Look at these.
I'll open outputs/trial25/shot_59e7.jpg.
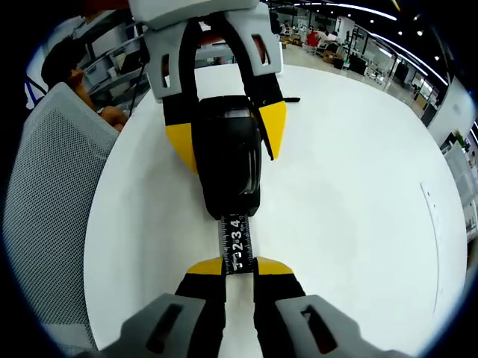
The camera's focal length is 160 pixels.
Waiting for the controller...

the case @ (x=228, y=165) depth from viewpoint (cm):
9.8
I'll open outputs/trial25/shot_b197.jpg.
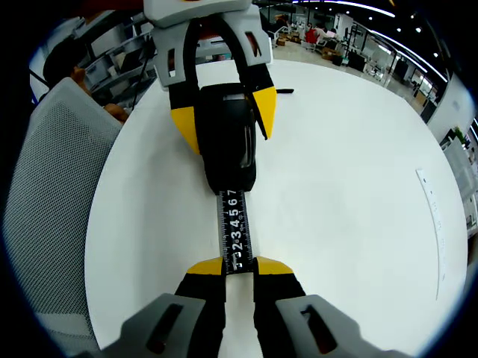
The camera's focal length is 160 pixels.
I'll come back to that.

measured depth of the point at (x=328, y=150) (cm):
18.1
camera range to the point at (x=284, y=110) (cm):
22.3
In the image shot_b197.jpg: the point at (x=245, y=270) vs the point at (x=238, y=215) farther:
point at (x=238, y=215)
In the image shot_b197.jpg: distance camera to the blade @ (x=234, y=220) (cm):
13.0
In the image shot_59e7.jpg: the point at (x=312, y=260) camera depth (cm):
12.0
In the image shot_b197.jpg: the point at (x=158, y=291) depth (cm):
10.7
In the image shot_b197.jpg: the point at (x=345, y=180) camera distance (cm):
15.9
